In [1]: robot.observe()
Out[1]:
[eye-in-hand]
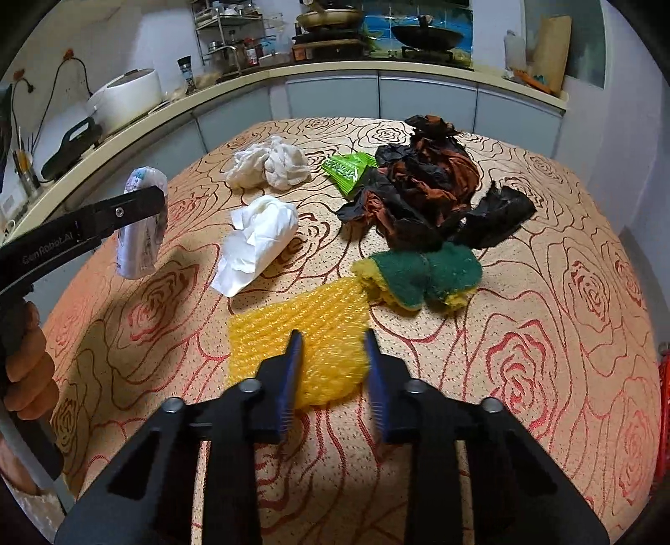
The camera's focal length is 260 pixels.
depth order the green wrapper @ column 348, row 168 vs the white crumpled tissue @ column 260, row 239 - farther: the green wrapper
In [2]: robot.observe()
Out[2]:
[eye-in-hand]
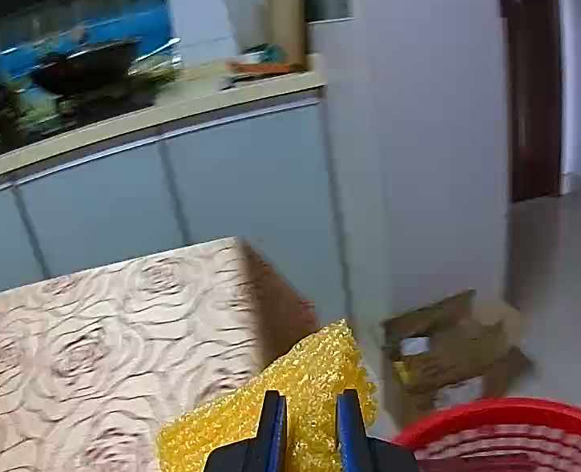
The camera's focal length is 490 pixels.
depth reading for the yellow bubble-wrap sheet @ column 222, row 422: 13.6 centimeters
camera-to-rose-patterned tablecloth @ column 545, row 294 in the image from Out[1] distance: 14.3 centimeters
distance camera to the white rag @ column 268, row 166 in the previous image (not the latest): 23.9 centimeters
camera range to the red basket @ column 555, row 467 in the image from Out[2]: 28.1 centimeters
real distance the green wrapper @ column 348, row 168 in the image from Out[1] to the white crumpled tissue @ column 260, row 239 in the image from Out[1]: 12.4 centimeters
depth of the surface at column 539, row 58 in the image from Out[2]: 191.5 centimeters
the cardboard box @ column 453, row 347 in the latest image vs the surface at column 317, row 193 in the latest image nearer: the cardboard box @ column 453, row 347 in the latest image
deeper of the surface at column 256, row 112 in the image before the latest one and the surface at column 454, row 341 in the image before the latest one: the surface at column 256, row 112 in the image before the latest one
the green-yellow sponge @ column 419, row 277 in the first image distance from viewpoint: 13.3 centimeters
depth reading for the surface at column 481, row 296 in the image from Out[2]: 115.6 centimeters
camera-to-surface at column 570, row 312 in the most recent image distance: 137.1 centimeters
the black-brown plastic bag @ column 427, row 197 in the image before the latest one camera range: 12.1 centimeters
